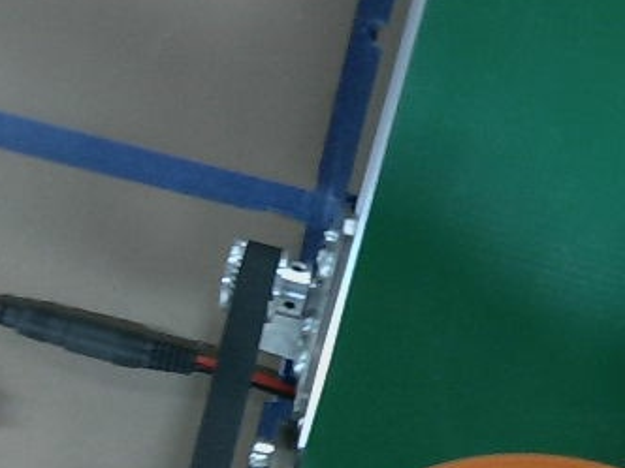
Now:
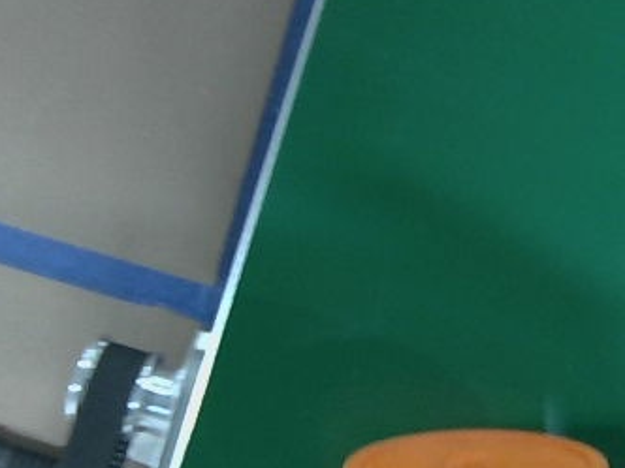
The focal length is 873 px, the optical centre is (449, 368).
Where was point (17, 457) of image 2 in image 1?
[158, 350]
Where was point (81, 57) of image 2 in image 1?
out of view
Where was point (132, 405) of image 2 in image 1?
[275, 292]
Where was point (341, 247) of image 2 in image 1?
[464, 141]
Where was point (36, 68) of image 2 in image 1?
[151, 2]
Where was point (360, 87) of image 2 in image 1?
[475, 4]
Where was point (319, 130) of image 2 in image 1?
[443, 43]
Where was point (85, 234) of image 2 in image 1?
[202, 150]
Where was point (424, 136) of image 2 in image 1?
[528, 43]
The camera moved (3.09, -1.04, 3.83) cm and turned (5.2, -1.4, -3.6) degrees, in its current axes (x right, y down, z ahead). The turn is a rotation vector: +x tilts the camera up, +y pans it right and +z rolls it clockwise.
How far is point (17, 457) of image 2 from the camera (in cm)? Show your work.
Match in image 1: (158, 350)
Lens distortion: small
Corrected for the turn = (158, 350) rotated by (-5.2, 1.4, 3.6) degrees = (180, 412)
Shift in x = 180 - 17 = 163 px
Pixels from centre = 180 - 449 = -269 px
Depth = (focal length * move right - pixels from centre * move ahead) / shift = (873 * 3.09 - (-269) * 3.83) / 163 = (2697.57 - (-1030.27)) / 163 = 3727.84 / 163 = 22.9 cm
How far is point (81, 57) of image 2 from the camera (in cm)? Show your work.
Match in image 1: out of view, so can't triangulate
Estimated depth ~ 21.7 cm
